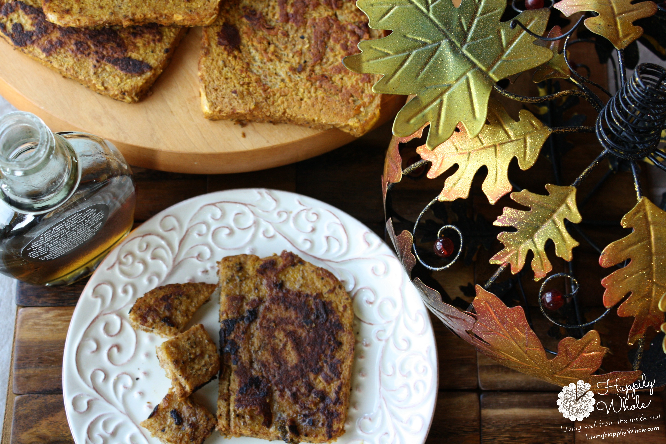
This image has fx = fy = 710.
Which is closest to the camera between the gold glitter maple leaf at (487,153) and the bread piece on plate at (169,307)?
Answer:
Comparing how far the gold glitter maple leaf at (487,153) and the bread piece on plate at (169,307) are from the camera, the nearer is the gold glitter maple leaf.
Tell me the distance between the gold glitter maple leaf at (487,153) and the bottle label at (66,234). Answer in m.
Answer:
A string stretched from the gold glitter maple leaf at (487,153) to the bottle label at (66,234) would measure 0.257 meters.
Can you tell whether the bread piece on plate at (169,307) is broader than 0.06 meters? (yes/no)
Answer:
No.
Need to know how long the bottle label is before moving on. Answer in m.
Answer:
Judging from the image, the bottle label is about 0.059 meters long.
What is the longest measurement of the metal leaf decoration at (531,351), in m?
Answer:
Tip to tip, the metal leaf decoration at (531,351) measures about 0.080 meters.
